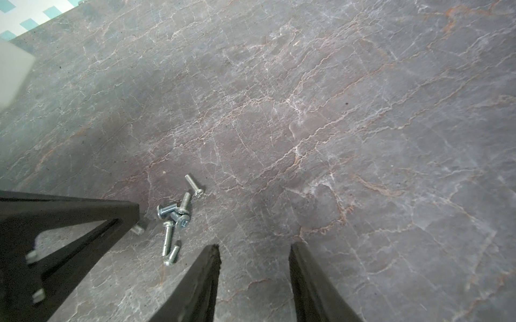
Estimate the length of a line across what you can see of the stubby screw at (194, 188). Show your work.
Actual size ≈ 2.0 cm
Edge pixels: (185, 179), (201, 195)
Size in the image = √((201 - 185)² + (195 - 179)²) = 23 px
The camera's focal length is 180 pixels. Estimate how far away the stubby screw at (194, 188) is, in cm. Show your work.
Depth = focal length · actual size / size in the image = 180 · 2.0 / 23 = 15.7 cm
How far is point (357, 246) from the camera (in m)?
0.116
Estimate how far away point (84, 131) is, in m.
0.215
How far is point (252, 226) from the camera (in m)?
0.134
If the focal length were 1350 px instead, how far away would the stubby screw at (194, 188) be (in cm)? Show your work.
Depth = focal length · actual size / size in the image = 1350 · 2.0 / 23 = 117.4 cm
